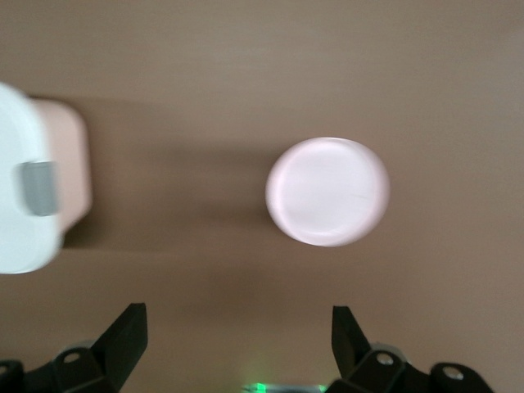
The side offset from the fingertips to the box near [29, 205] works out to 273 mm left.
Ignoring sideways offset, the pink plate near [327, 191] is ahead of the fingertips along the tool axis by 379 mm.
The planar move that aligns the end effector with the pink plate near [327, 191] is 123 mm right and 27 mm up.
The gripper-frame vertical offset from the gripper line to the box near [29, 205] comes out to 24 mm up.
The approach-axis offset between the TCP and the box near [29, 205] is 226 mm.
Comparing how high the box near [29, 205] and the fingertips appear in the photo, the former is higher.
